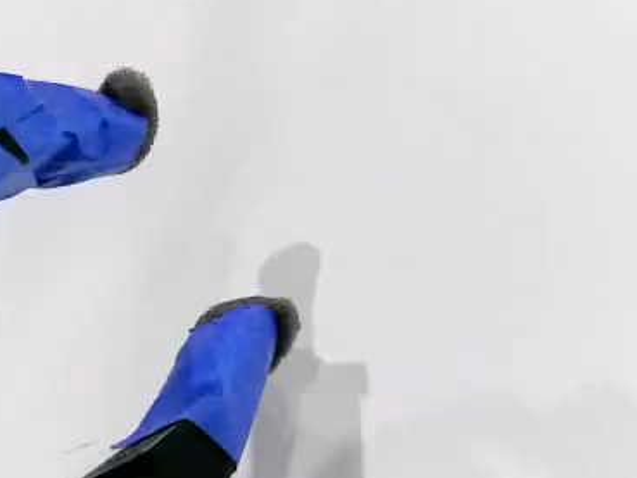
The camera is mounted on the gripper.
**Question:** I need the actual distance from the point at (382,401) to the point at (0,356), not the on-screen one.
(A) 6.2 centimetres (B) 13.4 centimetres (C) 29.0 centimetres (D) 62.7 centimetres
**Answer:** (B)

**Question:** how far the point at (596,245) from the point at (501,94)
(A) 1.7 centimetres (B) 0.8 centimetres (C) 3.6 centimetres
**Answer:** (C)

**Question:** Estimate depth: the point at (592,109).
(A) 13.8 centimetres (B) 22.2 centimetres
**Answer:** (A)

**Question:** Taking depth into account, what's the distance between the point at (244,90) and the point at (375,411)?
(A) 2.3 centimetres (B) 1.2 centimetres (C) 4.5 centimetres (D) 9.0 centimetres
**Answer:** (D)

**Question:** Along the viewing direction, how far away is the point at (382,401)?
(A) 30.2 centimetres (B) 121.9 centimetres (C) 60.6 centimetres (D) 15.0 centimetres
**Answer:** (D)

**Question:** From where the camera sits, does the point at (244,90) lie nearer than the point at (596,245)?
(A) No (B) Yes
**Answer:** (A)

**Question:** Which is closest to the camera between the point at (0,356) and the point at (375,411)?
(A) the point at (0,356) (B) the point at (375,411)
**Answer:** (B)

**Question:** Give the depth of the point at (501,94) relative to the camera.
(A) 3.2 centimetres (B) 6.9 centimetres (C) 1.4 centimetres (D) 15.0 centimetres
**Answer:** (D)

